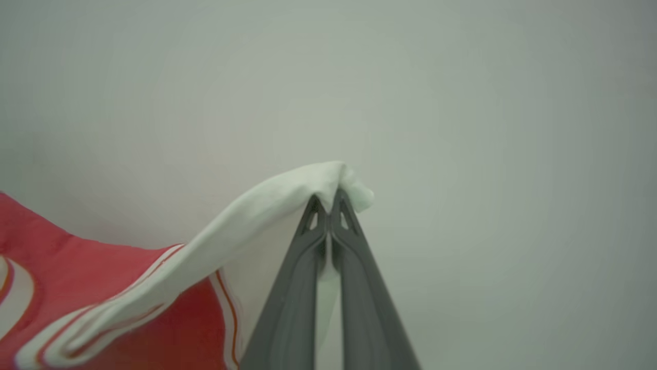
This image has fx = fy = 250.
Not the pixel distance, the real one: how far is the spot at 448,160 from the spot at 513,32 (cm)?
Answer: About 14 centimeters.
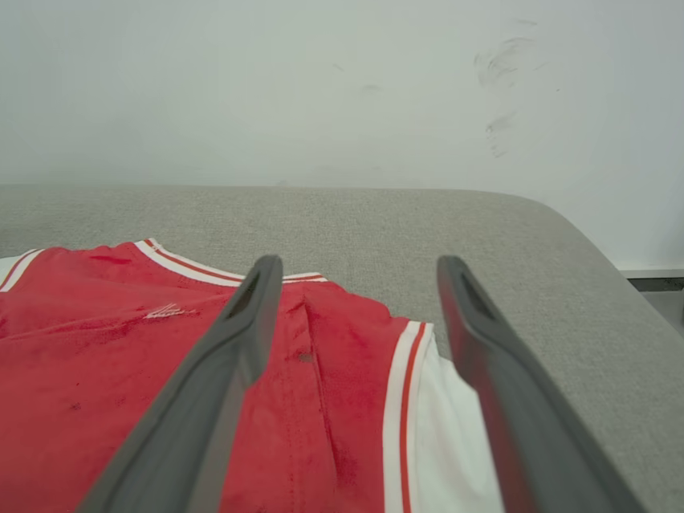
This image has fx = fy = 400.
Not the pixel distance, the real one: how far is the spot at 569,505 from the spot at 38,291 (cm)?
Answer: About 31 centimeters.
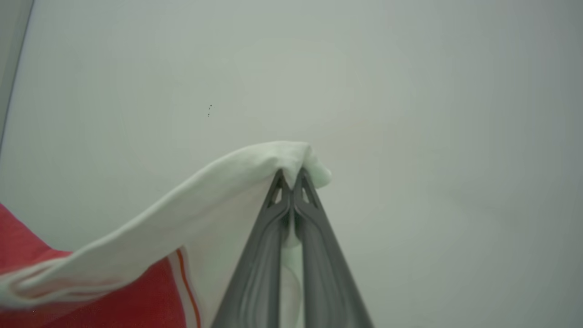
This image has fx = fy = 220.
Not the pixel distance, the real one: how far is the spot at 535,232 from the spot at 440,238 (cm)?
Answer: About 21 centimeters.
